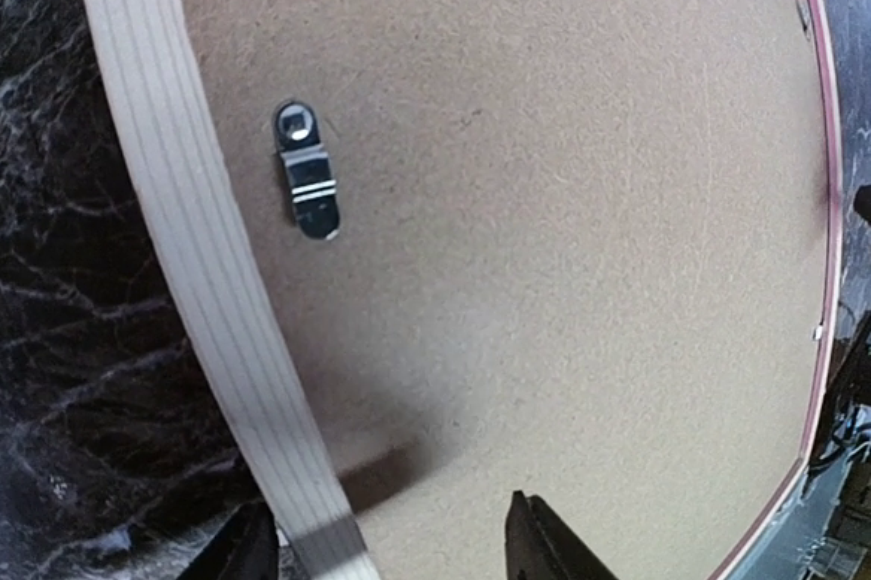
Prompt: how much the gripper must go left-right, up-down and front-back for touching the small metal turn-tab (cm)?
Response: 1.5 left / 6.2 up / 2.3 forward

